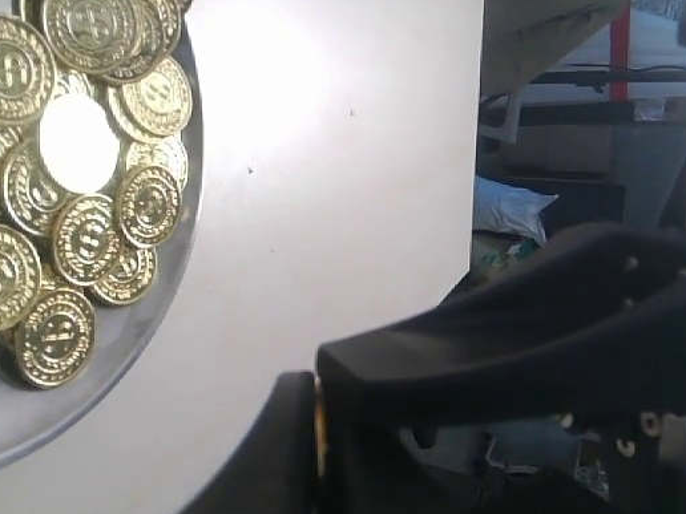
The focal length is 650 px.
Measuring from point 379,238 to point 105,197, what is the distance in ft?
1.048

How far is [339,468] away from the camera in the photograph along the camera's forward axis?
8.8 cm

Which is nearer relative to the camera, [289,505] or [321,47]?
[289,505]

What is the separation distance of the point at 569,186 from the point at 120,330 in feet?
11.571

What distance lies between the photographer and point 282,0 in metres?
0.359

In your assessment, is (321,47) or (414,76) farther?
(414,76)

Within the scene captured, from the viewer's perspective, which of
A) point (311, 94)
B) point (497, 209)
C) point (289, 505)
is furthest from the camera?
point (497, 209)

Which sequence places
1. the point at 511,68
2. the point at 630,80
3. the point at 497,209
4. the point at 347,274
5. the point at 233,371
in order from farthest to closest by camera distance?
the point at 497,209, the point at 630,80, the point at 511,68, the point at 347,274, the point at 233,371

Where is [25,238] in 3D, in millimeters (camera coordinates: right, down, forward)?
(-108, -6, 220)

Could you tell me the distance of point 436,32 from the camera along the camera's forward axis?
0.615 meters

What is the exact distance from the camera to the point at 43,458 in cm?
24.2

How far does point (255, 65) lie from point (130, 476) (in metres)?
0.210

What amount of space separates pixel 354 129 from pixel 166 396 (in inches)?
9.56

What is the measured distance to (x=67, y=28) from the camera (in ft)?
0.720

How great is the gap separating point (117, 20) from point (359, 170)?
10.58 inches

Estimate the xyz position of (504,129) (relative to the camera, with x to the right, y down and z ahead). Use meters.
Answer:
(0.366, -0.290, 1.498)

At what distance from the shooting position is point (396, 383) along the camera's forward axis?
95mm

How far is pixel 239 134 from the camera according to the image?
33.6cm

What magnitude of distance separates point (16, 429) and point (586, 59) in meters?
1.927

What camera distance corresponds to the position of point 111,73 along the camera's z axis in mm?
238

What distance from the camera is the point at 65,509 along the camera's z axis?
25.6 centimetres

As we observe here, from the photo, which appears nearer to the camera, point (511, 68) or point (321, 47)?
point (321, 47)

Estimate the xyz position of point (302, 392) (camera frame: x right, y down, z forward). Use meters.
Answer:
(-0.007, 0.022, 0.106)
